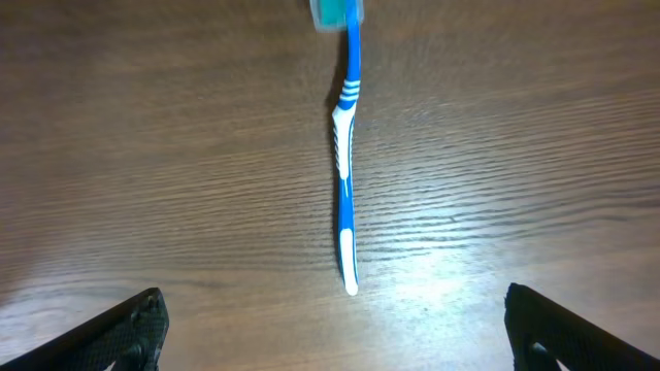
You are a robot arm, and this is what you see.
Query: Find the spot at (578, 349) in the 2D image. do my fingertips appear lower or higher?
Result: Higher.
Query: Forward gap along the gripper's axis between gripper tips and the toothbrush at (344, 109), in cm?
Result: About 10.4 centimetres.
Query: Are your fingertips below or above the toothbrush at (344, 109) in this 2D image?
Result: Below.
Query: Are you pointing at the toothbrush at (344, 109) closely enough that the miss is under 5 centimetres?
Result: Yep.
